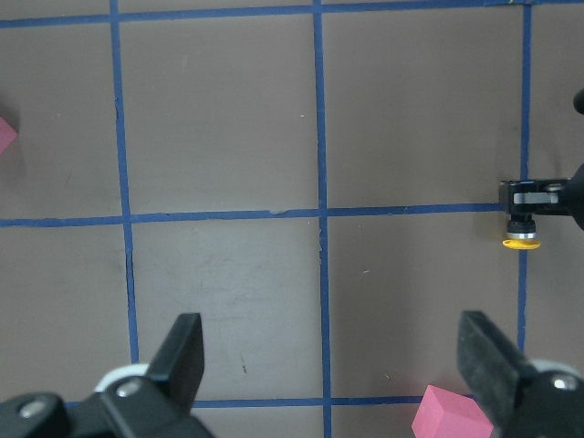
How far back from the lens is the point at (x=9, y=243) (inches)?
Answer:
20.4 inches
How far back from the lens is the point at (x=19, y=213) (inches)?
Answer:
20.3 inches
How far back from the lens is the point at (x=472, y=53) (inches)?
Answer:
19.2 inches
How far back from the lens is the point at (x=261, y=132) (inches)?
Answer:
19.7 inches
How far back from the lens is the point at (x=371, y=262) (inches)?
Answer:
20.2 inches
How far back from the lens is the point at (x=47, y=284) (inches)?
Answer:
20.5 inches
